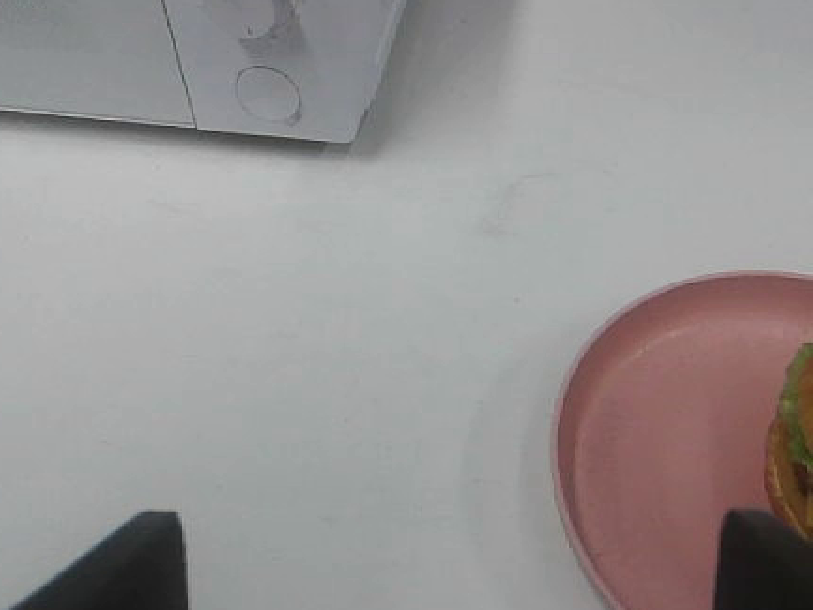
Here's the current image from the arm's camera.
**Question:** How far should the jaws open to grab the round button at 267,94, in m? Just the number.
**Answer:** 0.034

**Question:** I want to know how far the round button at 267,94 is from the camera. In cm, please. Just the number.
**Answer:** 50.9

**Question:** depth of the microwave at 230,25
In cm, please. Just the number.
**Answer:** 45.9

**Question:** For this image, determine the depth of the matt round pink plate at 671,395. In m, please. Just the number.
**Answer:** 0.420

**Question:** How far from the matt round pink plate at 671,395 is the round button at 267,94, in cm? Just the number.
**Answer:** 26.8

